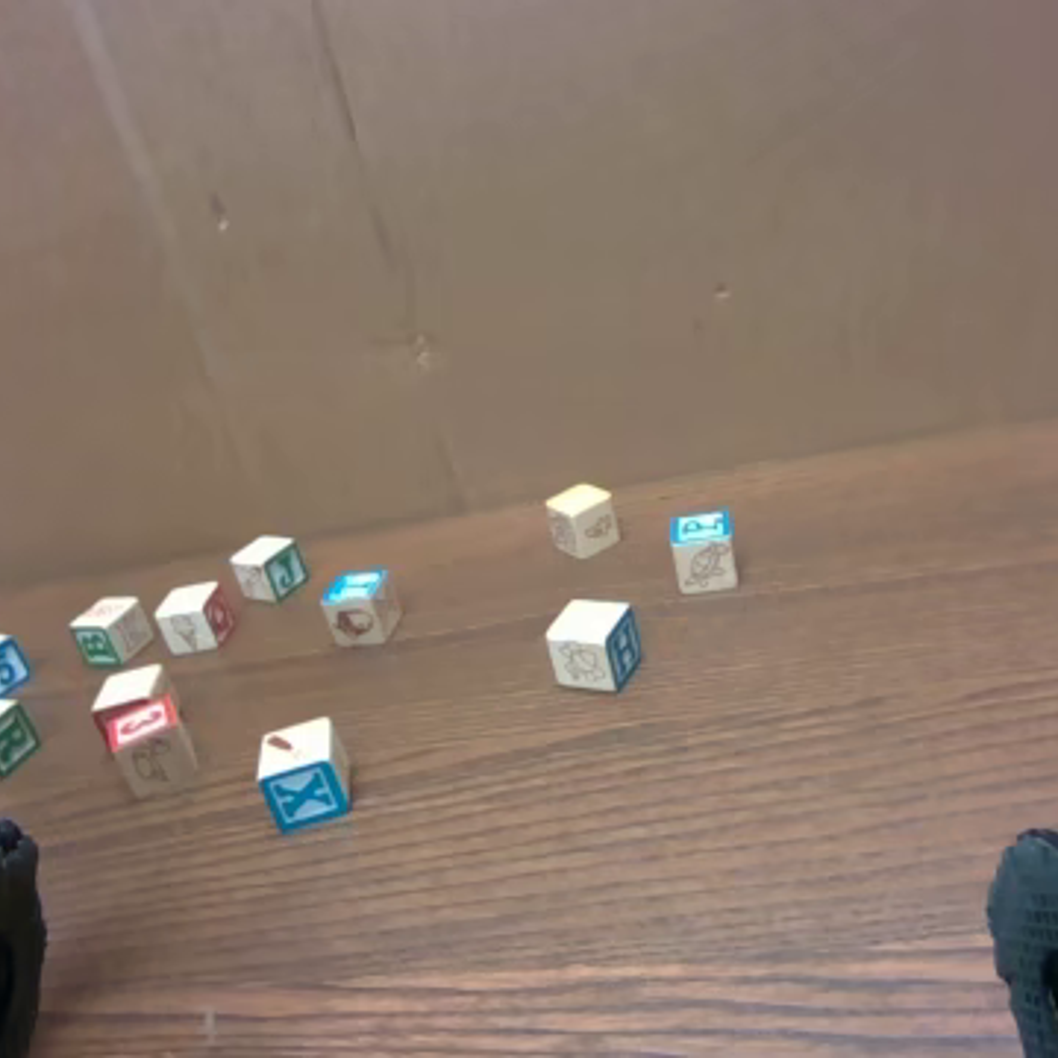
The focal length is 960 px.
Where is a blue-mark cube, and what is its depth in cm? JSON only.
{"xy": [301, 750], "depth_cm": 39.7}
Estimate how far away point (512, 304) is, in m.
0.59
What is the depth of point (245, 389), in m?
0.64
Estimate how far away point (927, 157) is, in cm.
52.6
